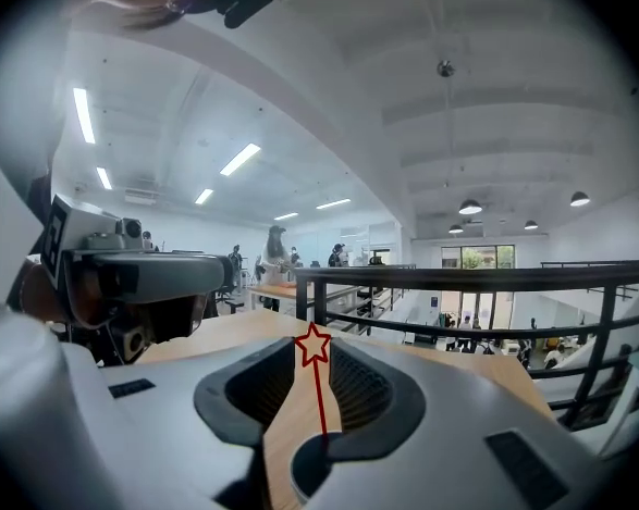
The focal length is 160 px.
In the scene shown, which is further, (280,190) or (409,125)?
(280,190)

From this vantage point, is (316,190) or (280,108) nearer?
(280,108)

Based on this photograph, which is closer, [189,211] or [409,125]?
[409,125]

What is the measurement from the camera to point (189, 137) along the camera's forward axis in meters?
2.414

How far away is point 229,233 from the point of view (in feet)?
20.456

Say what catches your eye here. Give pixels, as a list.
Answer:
- cup (310, 462)

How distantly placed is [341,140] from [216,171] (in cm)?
426.9

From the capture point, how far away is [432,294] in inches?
295.39

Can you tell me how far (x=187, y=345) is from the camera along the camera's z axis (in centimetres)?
49.6

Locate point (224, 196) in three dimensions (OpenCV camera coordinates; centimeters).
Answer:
(-356.0, -223.7, 548.0)

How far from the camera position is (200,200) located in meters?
4.036

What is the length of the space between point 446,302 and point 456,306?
52.6 centimetres

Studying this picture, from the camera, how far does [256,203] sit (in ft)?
21.191

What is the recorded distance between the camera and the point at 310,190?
5757 millimetres

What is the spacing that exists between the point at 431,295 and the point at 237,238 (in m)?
9.766

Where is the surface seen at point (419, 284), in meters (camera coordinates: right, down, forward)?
(0.411, 0.120, 0.614)

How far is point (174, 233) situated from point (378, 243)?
24.000 feet

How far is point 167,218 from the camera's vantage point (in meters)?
4.313
